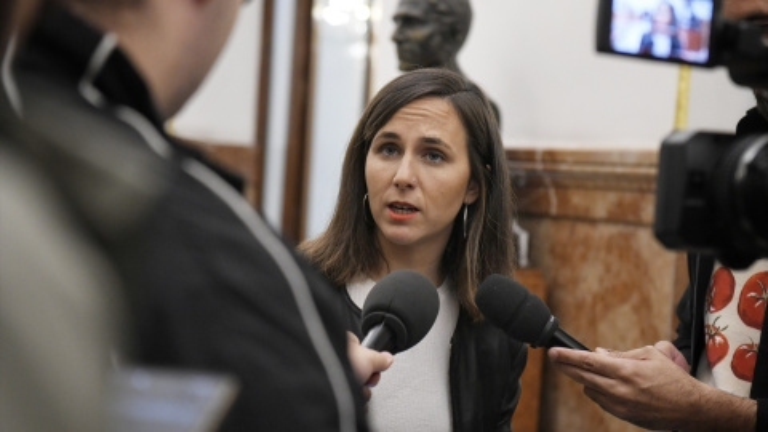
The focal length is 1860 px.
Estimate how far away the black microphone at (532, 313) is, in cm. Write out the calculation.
Edges: (484, 280), (589, 350)
Actual size parallel to the image plane ≈ 14.4 cm
Size in the image = sqrt((589 - 484)^2 + (350 - 280)^2) = 126 px
Depth = focal length * actual size / size in the image = 1860 * 14.4 / 126 = 212.6 cm
